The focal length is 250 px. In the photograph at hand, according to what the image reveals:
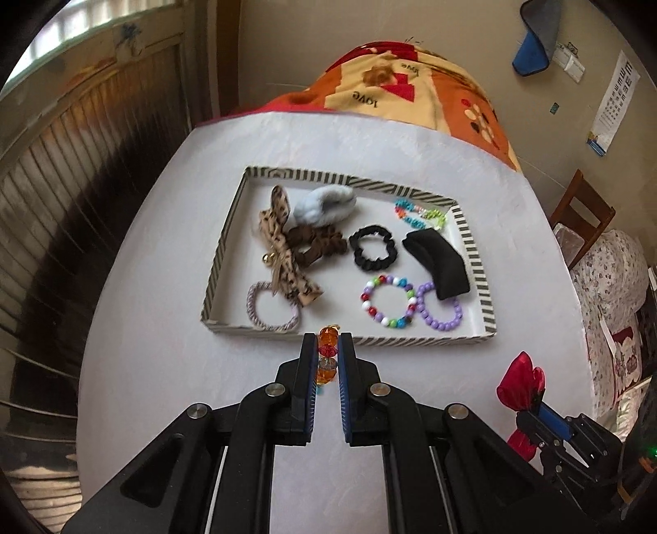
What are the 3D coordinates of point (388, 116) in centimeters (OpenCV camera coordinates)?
(11.3, -30.1, 40.1)

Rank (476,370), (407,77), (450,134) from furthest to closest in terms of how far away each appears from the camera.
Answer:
(407,77)
(450,134)
(476,370)

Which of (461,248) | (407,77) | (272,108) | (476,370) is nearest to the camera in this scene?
(476,370)

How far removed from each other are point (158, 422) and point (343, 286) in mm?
256

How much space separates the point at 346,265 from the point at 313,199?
0.087 metres

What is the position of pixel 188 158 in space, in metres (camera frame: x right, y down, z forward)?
(-0.239, -0.200, 0.350)

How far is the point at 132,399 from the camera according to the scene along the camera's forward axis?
182mm

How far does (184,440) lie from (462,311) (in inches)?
12.97

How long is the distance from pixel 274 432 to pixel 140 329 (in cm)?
24.8

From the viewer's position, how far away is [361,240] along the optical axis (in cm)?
32.4

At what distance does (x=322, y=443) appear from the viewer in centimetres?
20.4

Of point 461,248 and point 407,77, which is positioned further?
point 407,77

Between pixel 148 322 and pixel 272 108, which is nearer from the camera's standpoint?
pixel 148 322

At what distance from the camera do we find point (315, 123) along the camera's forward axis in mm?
380

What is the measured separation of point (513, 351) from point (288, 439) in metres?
0.361

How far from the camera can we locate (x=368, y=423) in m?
0.069

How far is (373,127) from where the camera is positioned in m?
0.391

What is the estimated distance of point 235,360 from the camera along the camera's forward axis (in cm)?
22.9

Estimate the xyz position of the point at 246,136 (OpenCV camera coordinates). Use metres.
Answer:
(-0.139, -0.237, 0.367)

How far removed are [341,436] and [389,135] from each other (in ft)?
1.490

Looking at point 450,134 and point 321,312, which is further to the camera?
point 450,134

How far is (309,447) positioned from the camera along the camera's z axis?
7.86 inches

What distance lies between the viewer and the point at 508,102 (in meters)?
0.500
